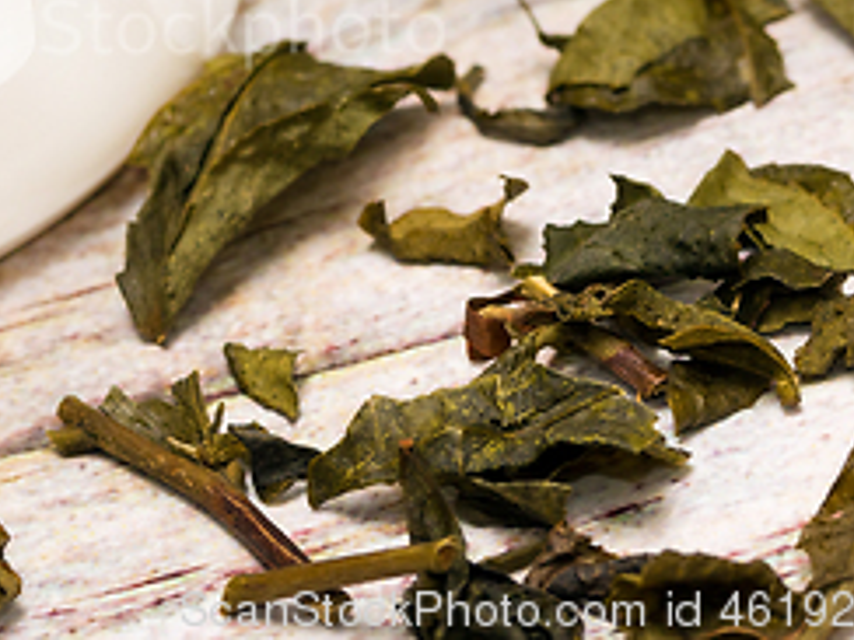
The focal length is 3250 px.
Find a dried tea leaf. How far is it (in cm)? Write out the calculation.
Location: (495, 431)
Endpoints: (313, 463), (652, 414)
Size in pixels = √((652 − 313)² + (463 − 414)²) = 343 px
True size ≈ 1.9 cm
Distance = focal length × true size ÷ size in pixels = 3250 × 1.9 ÷ 343 = 18.0 cm
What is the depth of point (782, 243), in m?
0.19
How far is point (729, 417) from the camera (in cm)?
18.3
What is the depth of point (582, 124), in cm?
20.6
